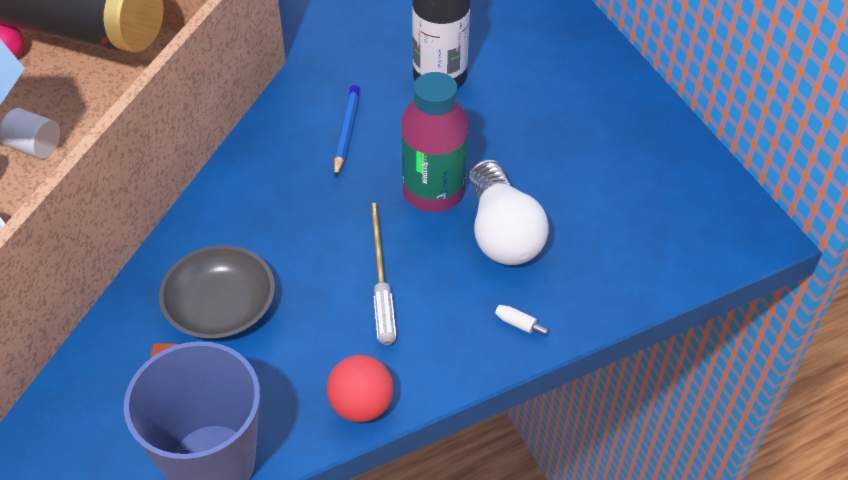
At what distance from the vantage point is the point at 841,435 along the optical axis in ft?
5.436

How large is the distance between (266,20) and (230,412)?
13.18 inches

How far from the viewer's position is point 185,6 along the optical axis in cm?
93.7

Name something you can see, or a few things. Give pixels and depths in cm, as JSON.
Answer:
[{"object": "cup", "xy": [196, 412], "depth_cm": 71.3}, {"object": "bulb", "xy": [506, 217], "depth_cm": 77.6}]

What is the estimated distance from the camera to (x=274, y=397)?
0.744 m

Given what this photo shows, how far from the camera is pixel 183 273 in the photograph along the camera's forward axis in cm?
79.3

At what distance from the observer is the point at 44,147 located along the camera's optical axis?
0.865 meters

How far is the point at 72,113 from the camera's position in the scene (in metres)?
0.905

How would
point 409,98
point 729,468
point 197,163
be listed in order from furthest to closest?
point 729,468
point 409,98
point 197,163

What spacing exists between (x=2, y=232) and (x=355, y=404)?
239 millimetres

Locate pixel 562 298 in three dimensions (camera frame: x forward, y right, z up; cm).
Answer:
(79.5, 9.8, -4.1)

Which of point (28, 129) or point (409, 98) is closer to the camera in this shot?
point (28, 129)

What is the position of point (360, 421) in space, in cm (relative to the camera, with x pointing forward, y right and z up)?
(71.6, -4.1, -11.6)

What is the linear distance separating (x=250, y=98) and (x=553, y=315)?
1.022ft

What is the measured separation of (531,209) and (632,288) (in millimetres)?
95

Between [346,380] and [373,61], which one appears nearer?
[346,380]

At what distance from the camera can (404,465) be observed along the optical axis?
5.326 feet

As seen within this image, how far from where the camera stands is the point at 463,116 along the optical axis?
0.795 meters
